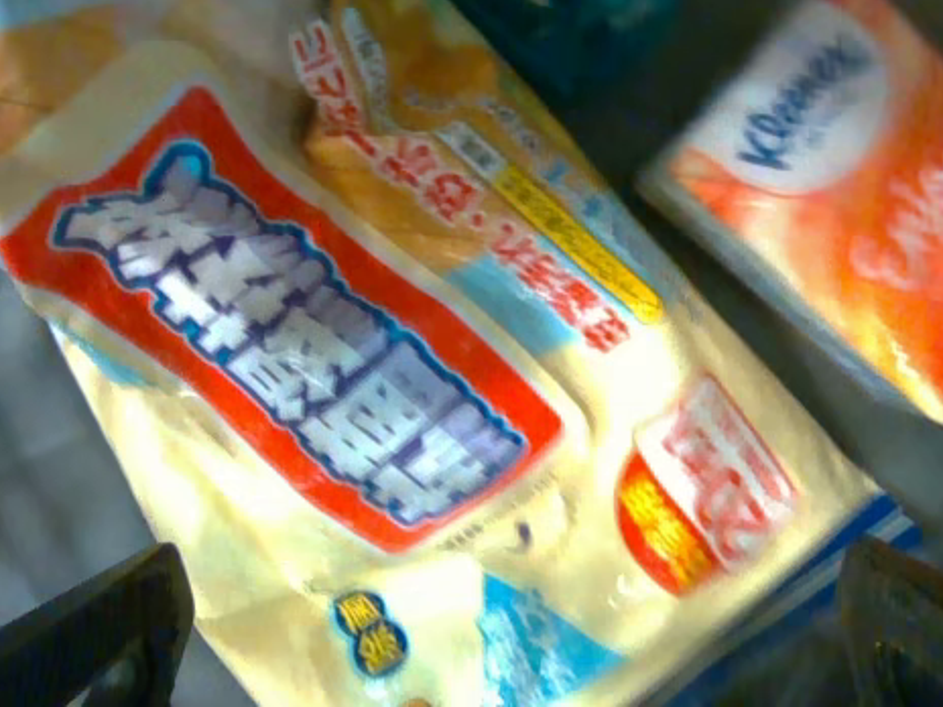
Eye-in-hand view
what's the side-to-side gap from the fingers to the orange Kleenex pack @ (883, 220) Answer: 0.065 m right
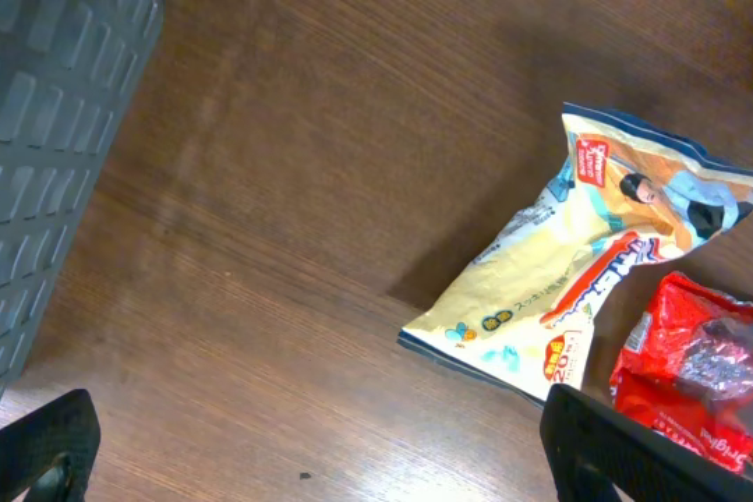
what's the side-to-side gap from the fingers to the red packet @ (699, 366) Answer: 0.249 m right
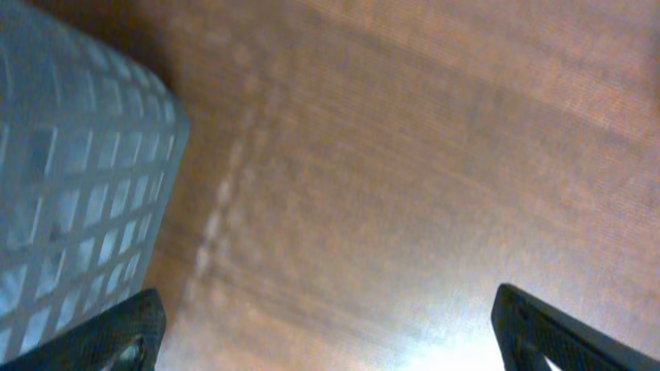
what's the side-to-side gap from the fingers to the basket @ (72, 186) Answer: 0.136 m left
